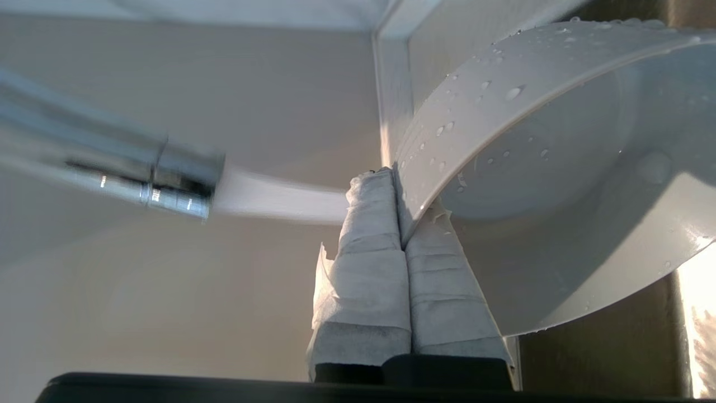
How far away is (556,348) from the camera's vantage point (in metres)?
0.38

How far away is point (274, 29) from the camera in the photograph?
45.9 cm

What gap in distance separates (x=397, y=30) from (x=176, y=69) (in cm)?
28.2

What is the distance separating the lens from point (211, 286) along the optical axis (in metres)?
0.44

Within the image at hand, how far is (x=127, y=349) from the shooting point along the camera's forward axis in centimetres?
41.0

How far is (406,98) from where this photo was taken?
19.30 inches

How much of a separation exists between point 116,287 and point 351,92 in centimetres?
37.2

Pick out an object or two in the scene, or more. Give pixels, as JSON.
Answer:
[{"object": "faucet spout", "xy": [140, 178]}]

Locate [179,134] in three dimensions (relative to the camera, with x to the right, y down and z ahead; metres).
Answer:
(-0.213, -0.081, 0.426)

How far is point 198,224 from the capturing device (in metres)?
0.43

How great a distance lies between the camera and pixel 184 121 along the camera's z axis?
42.7 cm

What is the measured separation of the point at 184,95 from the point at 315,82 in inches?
6.34

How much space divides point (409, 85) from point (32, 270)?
1.602 ft

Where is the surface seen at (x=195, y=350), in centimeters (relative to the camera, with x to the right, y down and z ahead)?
(-19.8, 17.8, 43.3)

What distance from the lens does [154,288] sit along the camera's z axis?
1.374 feet
